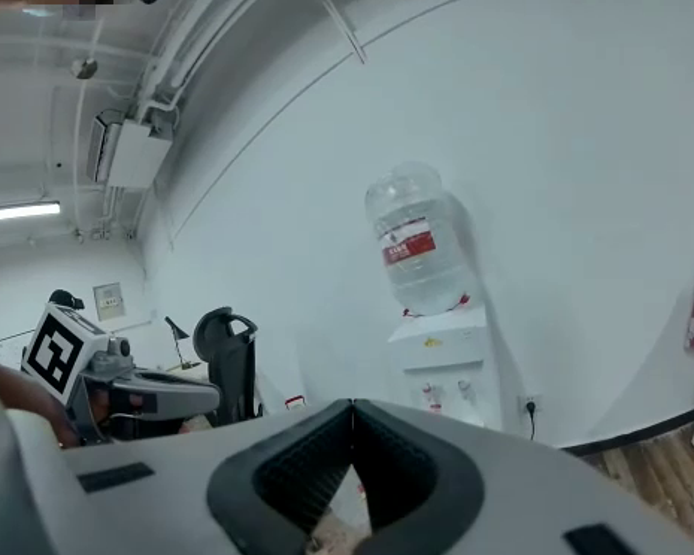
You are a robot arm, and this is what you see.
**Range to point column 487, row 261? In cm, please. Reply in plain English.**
I'd estimate 70.0 cm.

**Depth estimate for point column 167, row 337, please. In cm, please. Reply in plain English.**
Roughly 243.1 cm from the viewpoint.

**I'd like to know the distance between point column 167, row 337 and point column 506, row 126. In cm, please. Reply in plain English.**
Approximately 362.6 cm.

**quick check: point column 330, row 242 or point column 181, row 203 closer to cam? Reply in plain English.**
Point column 330, row 242 is closer.

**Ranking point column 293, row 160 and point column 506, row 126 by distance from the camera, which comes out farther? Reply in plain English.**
Farther: point column 293, row 160

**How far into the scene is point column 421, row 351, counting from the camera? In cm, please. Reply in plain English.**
Around 59.2 cm.

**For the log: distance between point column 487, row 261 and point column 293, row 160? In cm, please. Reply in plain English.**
It's about 102.7 cm.

